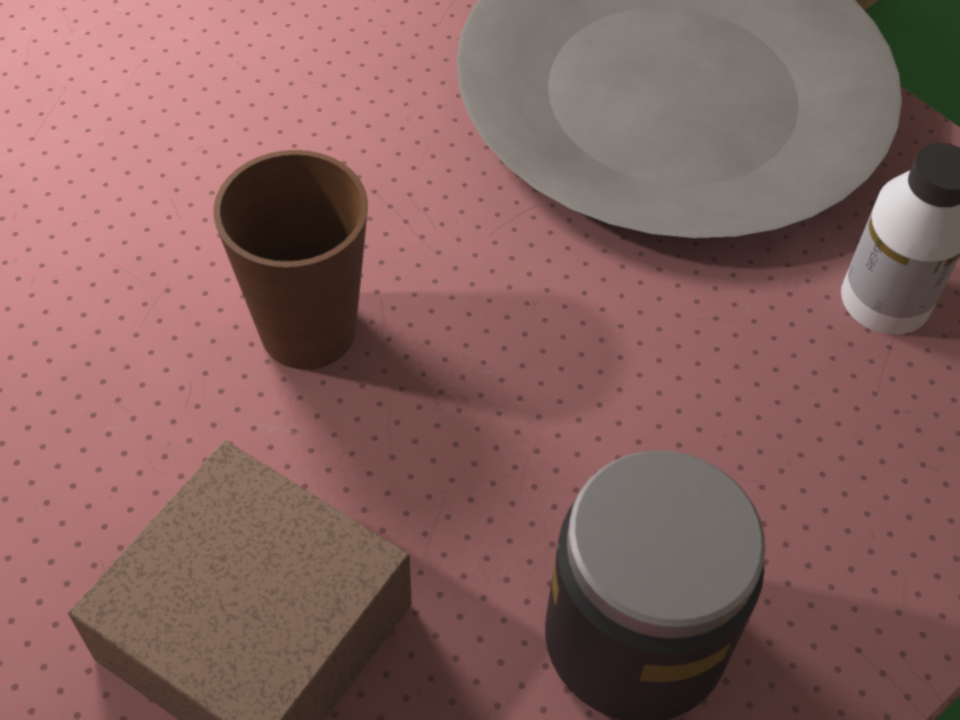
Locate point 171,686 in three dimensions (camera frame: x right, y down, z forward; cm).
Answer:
(-12.4, 13.1, 53.0)

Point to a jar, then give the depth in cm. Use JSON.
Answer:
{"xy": [653, 584], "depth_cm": 50.3}

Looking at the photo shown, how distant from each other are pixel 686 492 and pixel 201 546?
0.21 metres

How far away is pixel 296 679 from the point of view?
20.93 inches

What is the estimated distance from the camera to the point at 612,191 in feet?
2.43

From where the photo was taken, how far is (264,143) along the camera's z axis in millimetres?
769

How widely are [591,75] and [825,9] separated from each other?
0.15 metres

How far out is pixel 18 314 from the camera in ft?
2.28

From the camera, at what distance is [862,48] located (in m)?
0.80

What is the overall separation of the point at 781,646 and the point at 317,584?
21.4cm

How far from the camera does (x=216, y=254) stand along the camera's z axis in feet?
2.37

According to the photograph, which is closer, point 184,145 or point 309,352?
point 309,352

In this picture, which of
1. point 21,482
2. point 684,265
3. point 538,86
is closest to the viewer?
point 21,482

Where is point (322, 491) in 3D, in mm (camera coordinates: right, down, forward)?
(-76, 64, 641)

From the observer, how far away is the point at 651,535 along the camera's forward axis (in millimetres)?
515

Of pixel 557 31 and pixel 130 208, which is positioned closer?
pixel 130 208

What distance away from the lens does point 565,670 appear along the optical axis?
572 mm

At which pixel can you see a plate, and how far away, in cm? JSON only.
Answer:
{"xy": [683, 106], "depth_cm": 78.9}

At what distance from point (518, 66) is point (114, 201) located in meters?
0.25
